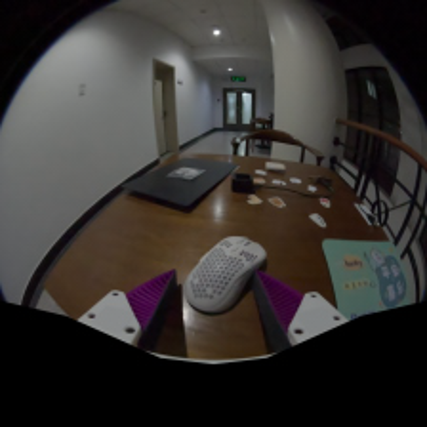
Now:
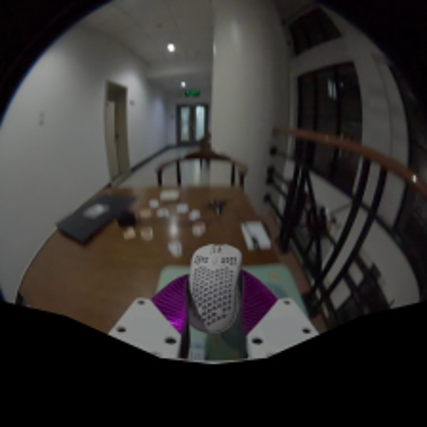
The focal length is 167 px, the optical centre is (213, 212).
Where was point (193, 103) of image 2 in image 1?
[240, 89]
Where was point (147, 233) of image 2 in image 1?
[276, 201]
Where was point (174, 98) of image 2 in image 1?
[220, 82]
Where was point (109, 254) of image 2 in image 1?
[240, 222]
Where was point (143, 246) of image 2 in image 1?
[281, 215]
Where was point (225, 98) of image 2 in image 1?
[290, 83]
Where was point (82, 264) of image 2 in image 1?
[198, 235]
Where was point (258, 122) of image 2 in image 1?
[323, 111]
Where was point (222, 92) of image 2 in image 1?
[286, 77]
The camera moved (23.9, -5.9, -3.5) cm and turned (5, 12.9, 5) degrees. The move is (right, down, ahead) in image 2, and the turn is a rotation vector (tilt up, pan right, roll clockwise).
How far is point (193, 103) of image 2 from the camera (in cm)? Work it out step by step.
Same point in image 1: (240, 89)
Lens distortion: too large to triangulate
Estimated depth ≈ 578.1 cm
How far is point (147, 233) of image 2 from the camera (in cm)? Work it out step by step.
Same point in image 1: (276, 201)
Lens distortion: too large to triangulate
Estimated depth ≈ 42.8 cm
